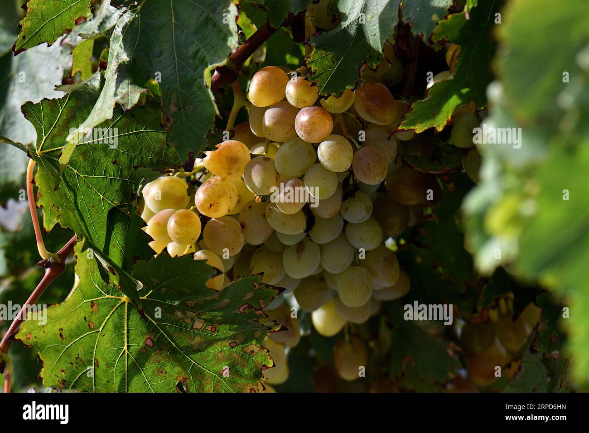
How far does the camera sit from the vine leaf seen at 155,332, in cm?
38.4 centimetres
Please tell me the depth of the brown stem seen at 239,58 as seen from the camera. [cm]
38.0 centimetres
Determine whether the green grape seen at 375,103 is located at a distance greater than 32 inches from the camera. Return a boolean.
False
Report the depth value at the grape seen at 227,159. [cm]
38.0 centimetres
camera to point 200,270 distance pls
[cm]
36.9 centimetres
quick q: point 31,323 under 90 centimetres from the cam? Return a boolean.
True
